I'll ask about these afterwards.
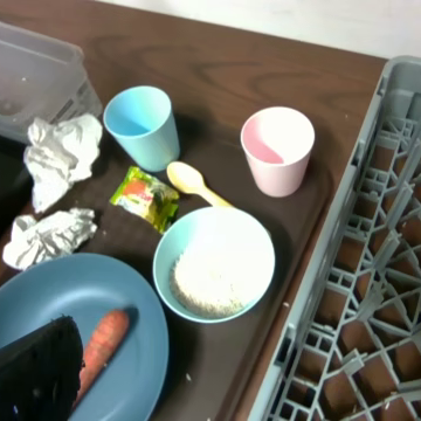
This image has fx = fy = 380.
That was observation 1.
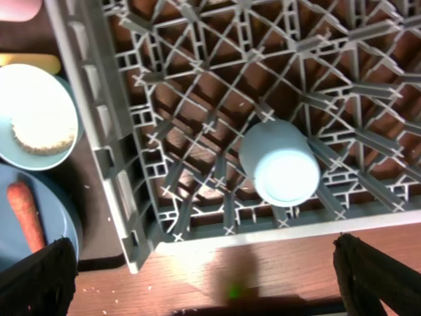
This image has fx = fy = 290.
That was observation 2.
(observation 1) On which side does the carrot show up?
Left
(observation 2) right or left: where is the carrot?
Left
